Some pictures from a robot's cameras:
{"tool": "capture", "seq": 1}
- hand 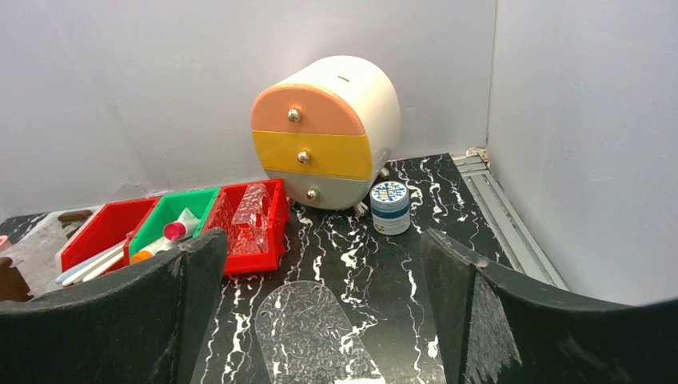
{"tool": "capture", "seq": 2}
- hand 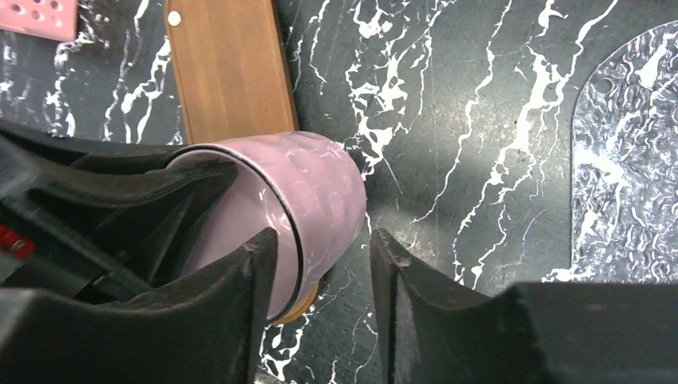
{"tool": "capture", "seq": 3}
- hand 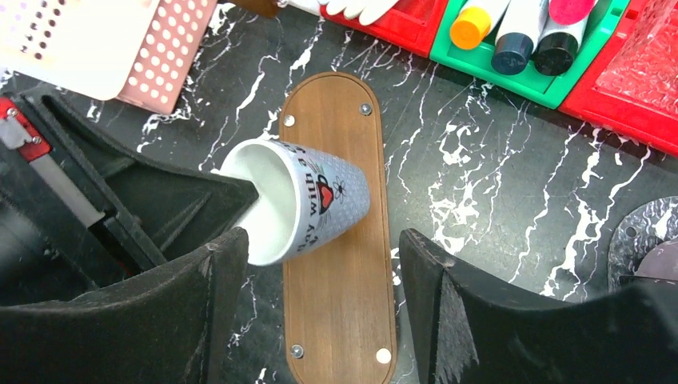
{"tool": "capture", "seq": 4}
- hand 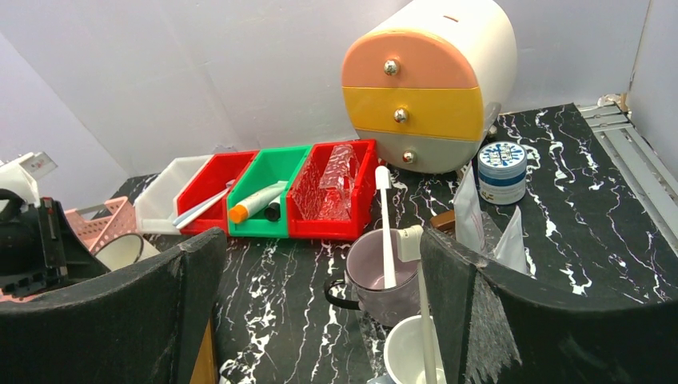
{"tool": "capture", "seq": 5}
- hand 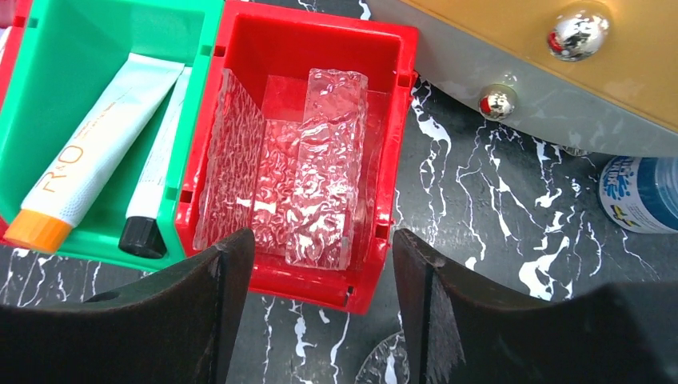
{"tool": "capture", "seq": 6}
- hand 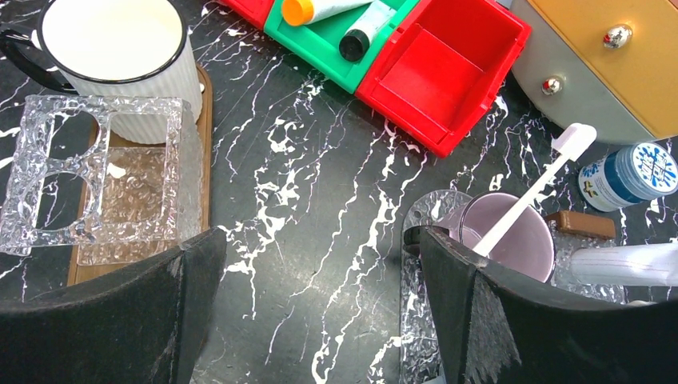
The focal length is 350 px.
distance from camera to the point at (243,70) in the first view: 697mm.
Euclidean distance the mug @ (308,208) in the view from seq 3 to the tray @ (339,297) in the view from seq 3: 164mm.
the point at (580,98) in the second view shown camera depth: 221mm.
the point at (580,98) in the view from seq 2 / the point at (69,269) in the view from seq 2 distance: 280mm.
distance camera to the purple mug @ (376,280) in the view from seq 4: 435mm.
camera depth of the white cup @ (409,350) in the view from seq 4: 309mm.
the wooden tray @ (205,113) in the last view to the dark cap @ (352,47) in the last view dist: 158mm.
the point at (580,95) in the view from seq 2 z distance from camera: 221mm.
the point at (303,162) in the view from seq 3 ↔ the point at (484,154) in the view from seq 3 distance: 215mm.
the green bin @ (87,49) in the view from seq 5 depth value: 245mm.
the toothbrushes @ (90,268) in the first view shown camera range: 569mm.
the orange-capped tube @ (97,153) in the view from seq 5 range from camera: 232mm.
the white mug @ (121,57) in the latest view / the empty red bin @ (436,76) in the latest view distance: 344mm.
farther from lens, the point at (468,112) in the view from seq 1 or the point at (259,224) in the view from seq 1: The point at (468,112) in the view from seq 1.
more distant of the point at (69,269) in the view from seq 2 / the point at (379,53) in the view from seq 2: The point at (379,53) in the view from seq 2.
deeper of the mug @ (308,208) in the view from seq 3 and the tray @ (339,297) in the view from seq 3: The tray.
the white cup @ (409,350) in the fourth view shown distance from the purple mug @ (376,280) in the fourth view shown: 131mm.
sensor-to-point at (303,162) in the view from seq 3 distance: 181mm.
